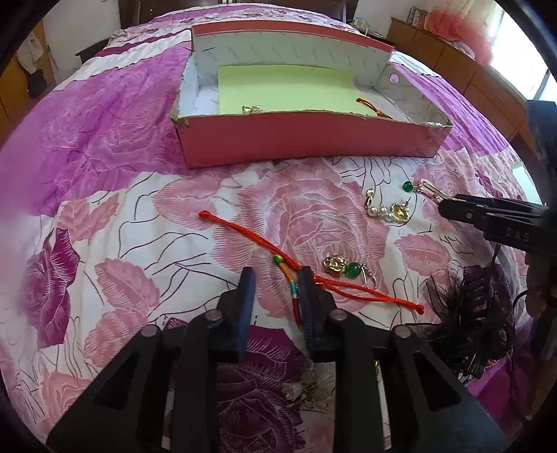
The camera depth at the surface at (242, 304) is three inches.
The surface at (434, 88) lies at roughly fifteen inches from the camera.
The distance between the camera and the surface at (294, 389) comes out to three inches.
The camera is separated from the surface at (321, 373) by three inches.
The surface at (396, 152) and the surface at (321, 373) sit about eight inches from each other.
